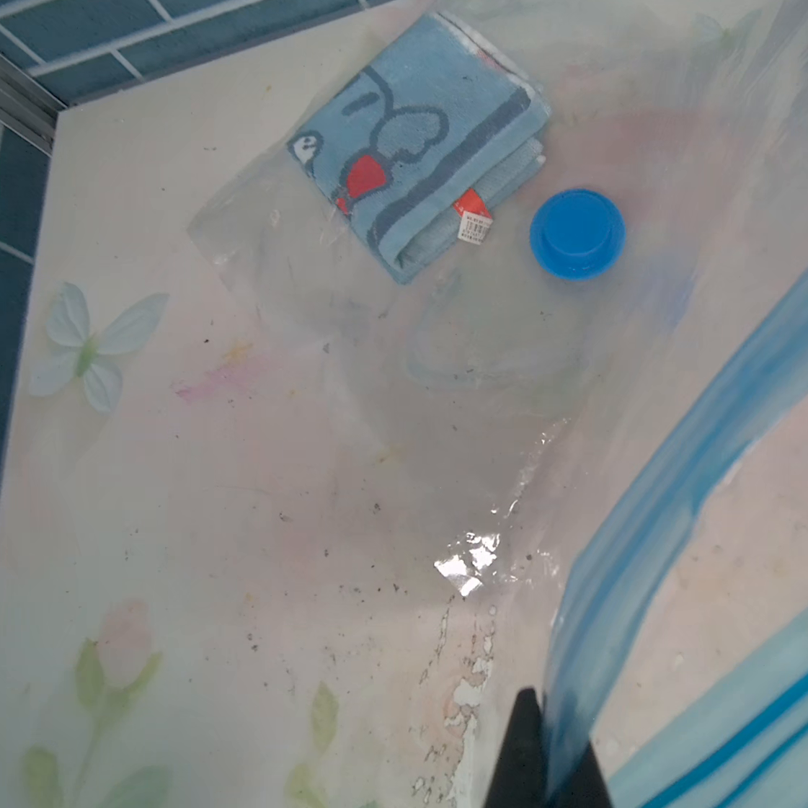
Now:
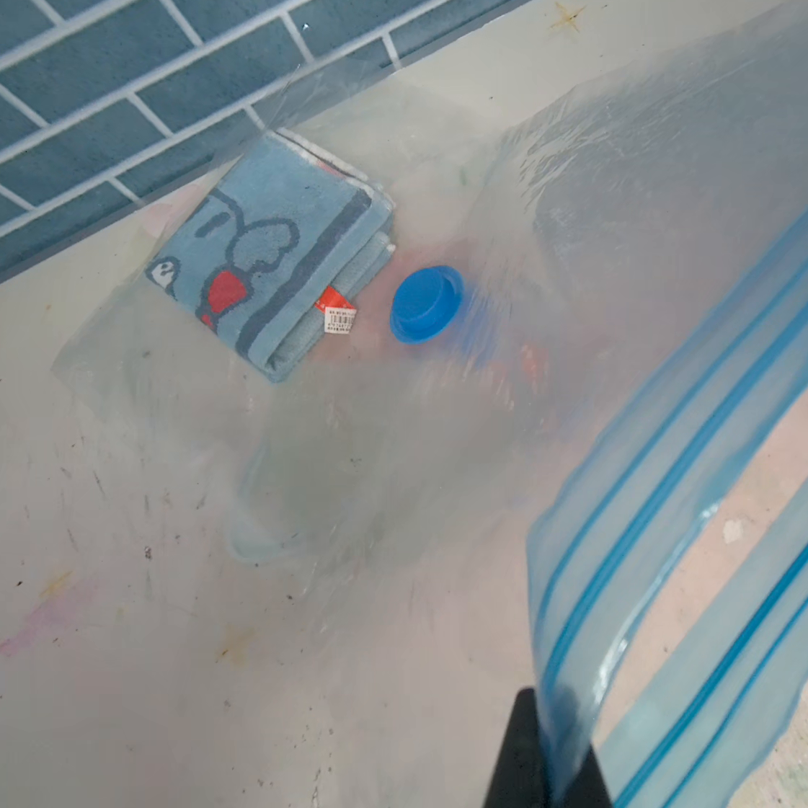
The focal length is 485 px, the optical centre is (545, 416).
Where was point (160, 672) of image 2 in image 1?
[319, 459]
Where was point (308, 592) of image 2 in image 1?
[473, 428]
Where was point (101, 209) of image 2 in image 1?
[328, 3]
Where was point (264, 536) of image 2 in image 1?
[439, 362]
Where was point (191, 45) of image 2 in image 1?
out of view
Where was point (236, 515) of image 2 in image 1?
[415, 334]
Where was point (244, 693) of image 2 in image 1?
[395, 502]
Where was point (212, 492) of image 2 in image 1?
[396, 307]
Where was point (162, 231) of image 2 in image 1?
[385, 38]
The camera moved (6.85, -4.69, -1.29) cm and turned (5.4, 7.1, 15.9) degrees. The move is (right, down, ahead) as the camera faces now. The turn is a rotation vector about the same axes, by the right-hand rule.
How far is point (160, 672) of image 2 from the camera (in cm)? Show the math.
In image 1: (319, 459)
Lens distortion: small, but non-square pixels can throw off triangulation
Depth ≈ 27.8 cm
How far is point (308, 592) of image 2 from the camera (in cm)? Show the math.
In image 1: (473, 428)
Lens distortion: small, but non-square pixels can throw off triangulation
Depth ≈ 27.8 cm
